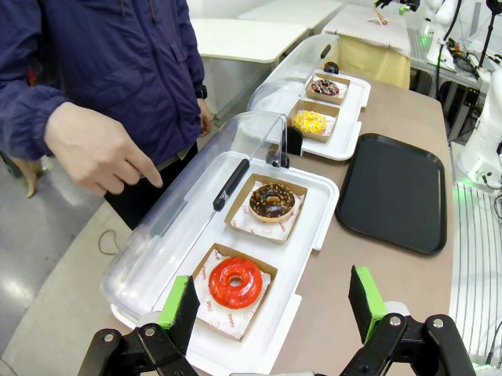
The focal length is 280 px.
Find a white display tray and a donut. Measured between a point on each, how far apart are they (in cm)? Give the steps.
White display tray: at (213, 352), depth ≈ 40.8 cm
Donut: at (238, 269), depth ≈ 47.1 cm
Gap in the image plane ≈ 13.4 cm
Depth gap = 47.1 - 40.8 = 6.3 cm
Total distance = √(gap in the image plane² + depth gap²) = √(13.4² + 6.3²) = 14.8 cm
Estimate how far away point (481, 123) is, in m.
0.69
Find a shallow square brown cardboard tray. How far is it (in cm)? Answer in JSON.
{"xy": [225, 251], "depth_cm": 51.3}
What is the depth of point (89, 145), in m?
0.32
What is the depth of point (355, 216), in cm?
58.0
